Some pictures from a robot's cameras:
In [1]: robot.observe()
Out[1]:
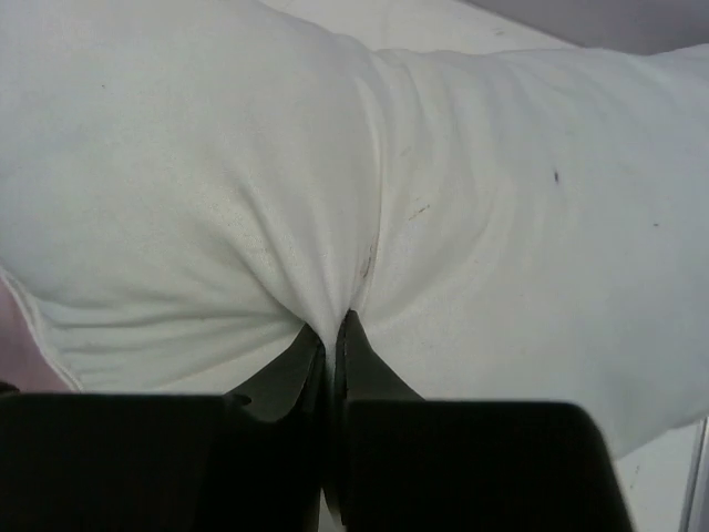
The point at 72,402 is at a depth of 3.4 centimeters.
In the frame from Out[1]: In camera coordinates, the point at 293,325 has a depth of 15.5 centimeters.
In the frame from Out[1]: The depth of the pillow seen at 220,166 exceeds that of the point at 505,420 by 12.1 centimeters.
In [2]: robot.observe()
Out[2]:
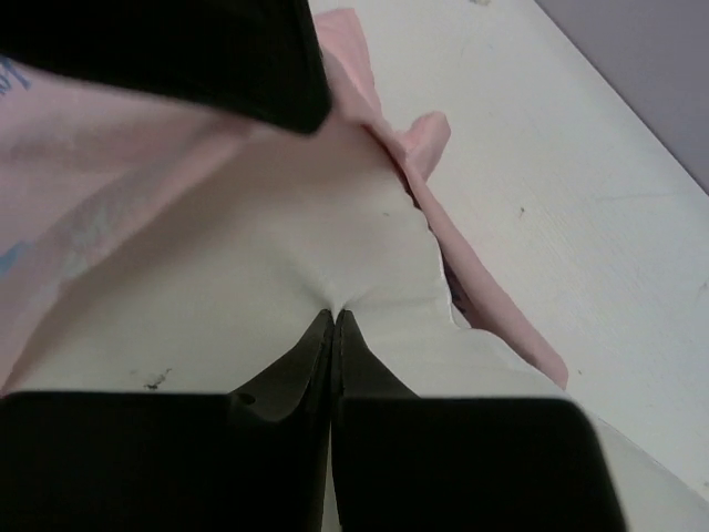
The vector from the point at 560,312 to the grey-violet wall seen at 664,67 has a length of 25.0 centimeters.
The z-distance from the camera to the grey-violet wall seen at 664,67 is 39.7 centimeters.
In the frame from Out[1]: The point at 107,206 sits 15.0 centimeters from the camera.
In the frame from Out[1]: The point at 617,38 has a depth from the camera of 47.9 centimeters.
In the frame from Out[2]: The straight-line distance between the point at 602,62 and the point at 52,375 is 56.2 centimeters.
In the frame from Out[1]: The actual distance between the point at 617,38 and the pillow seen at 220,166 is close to 52.3 centimeters.
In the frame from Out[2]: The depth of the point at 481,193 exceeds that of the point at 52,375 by 14.8 centimeters.
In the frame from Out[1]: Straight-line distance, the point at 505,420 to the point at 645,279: 23.5 centimeters.
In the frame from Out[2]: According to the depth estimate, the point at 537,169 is 42.0 centimeters from the camera.
